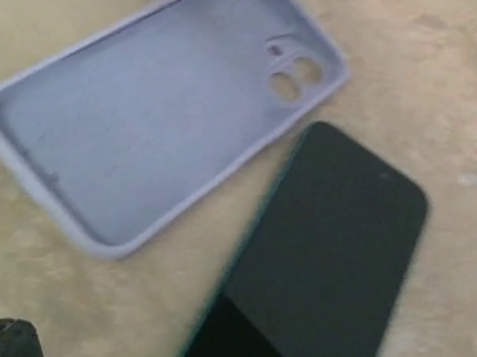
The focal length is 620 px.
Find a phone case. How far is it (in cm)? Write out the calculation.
Location: (124, 127)
Endpoints: (111, 28), (227, 177)
Apparent span = √((227 − 111)² + (177 − 28)²) = 189 px
True span ≈ 7.8 cm
Distance from the camera = focal length × true span / apparent span = 620 × 7.8 / 189 = 25.6 cm
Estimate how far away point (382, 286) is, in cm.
25.9
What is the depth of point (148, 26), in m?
0.265
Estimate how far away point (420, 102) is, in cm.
33.1
